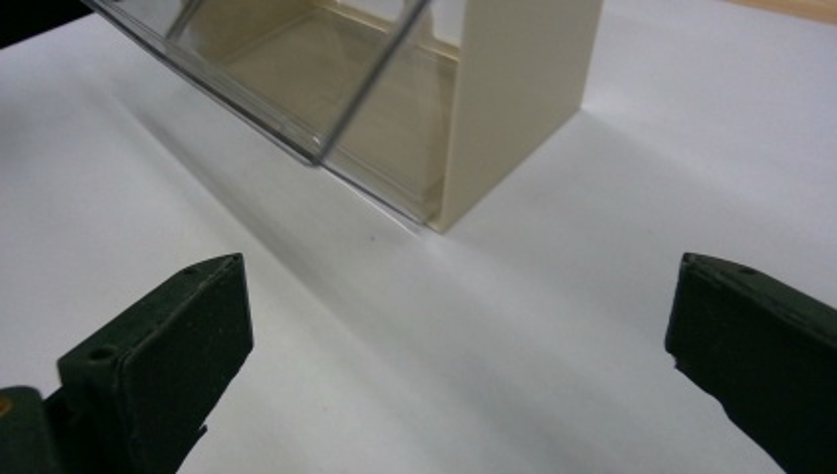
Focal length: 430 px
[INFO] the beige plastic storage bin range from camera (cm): 27.3
